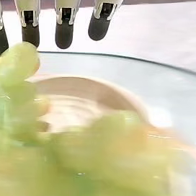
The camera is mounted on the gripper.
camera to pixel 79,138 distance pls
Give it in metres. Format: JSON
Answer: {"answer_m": 0.129}
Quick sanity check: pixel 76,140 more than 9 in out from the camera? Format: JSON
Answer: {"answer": false}
